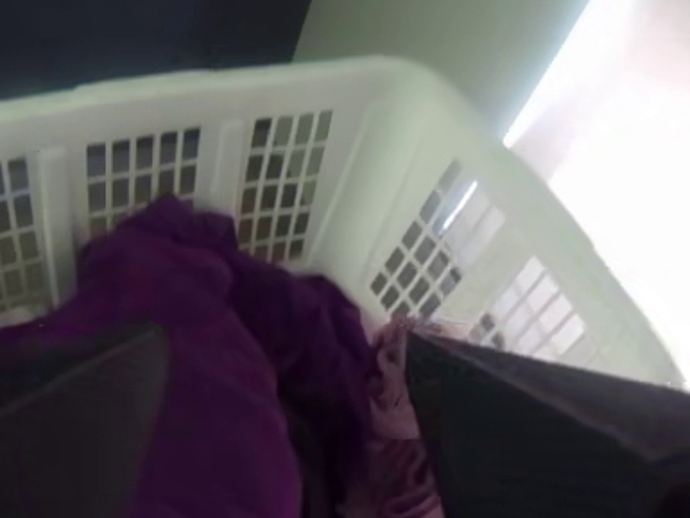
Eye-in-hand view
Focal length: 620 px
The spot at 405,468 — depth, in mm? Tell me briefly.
The spot at 405,468 lies at roughly 473mm from the camera.

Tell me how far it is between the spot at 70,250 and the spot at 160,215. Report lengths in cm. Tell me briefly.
Straight-line distance, the spot at 70,250 to the spot at 160,215: 8.9cm.

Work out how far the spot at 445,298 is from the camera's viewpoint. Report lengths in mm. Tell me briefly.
Measured from the camera, the spot at 445,298 is 600mm away.

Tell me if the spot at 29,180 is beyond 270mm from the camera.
Yes

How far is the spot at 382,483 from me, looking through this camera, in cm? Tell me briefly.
The distance between the lens and the spot at 382,483 is 48.2cm.

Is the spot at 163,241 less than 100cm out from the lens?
Yes

